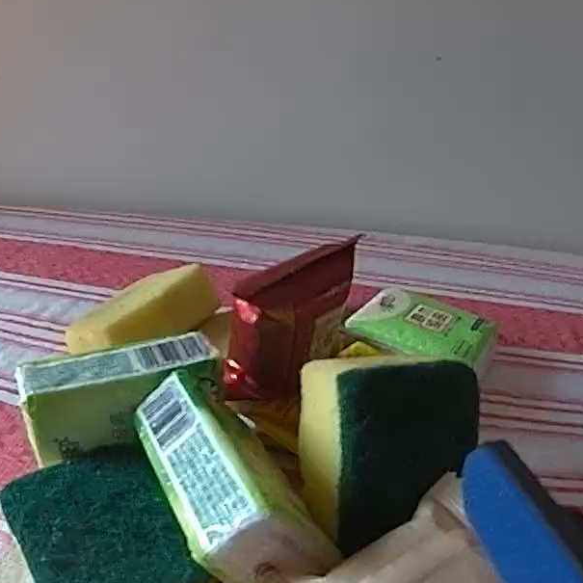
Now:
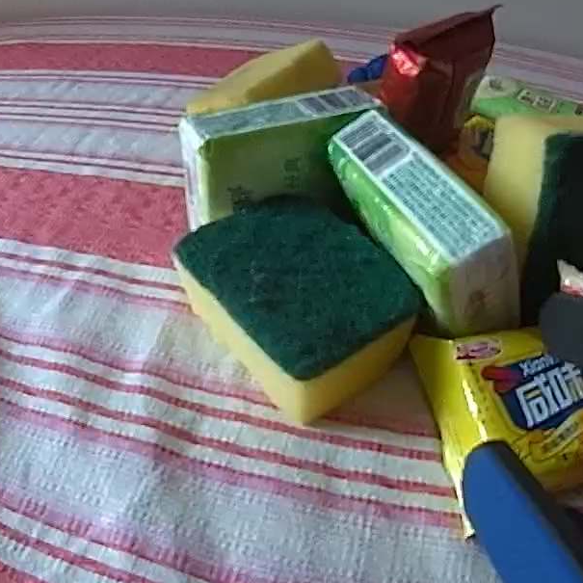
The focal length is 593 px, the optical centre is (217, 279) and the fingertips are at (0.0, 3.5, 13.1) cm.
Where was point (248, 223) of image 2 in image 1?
[67, 475]
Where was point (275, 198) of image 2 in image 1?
[103, 450]
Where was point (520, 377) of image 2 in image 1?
out of view
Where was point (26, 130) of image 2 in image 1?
out of view
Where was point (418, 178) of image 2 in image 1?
[196, 454]
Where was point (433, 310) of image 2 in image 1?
[223, 580]
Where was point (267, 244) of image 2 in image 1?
[77, 500]
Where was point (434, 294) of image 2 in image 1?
[211, 570]
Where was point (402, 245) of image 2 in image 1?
[181, 520]
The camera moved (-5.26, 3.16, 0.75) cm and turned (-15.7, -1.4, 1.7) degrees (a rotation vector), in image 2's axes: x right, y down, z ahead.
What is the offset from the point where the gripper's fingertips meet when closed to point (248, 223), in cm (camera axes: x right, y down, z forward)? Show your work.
In image 1: (67, 475)
Lens distortion: noticeable, but triangulation still works here
With the camera's turn undone = (67, 475) rotated by (15.7, 1.4, -1.7) degrees = (93, 309)
Disparity in x = 93 - 248 = -155 px
Pixels from centre = 93 - 217 = -124 px
Depth = (focal length × move right - pixels from centre × move ahead) / disparity = (593 × (-5.26) - (-124) × 0.75) / (-155) = (-3119.18 - (-93)) / (-155) = -3026.18 / (-155) = 19.5 cm
Right of the camera = (x - centre x) × depth / focal length = (248 - 217) × 19.5 / 593 = 1.0 cm
Down from the camera = (y - centre y) × depth / focal length = (223 - 279) × 19.5 / 593 = -1.8 cm
From the fingertips = (right, down, depth) - fingertips = (1.0, -1.8, 19.5) - (0.0, 3.5, 13.1) = (1.0, -5.3, 6.4) cm
Between the fingers? no
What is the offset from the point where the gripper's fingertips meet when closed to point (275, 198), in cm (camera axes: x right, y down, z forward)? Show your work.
In image 1: (103, 450)
Lens distortion: small
With the camera's turn undone = (103, 450) rotated by (15.7, 1.4, -1.7) degrees = (125, 286)
Disparity in x = 125 - 275 = -150 px
Pixels from centre = 125 - 217 = -92 px
Depth = (focal length × move right - pixels from centre × move ahead) / disparity = (593 × (-5.26) - (-92) × 0.75) / (-150) = (-3119.18 - (-69)) / (-150) = -3050.18 / (-150) = 20.3 cm
Right of the camera = (x - centre x) × depth / focal length = (275 - 217) × 20.3 / 593 = 2.0 cm
Down from the camera = (y - centre y) × depth / focal length = (198 - 279) × 20.3 / 593 = -2.8 cm
From the fingertips = (right, down, depth) - fingertips = (2.0, -2.8, 20.3) - (0.0, 3.5, 13.1) = (2.0, -6.3, 7.2) cm
Between the fingers? no
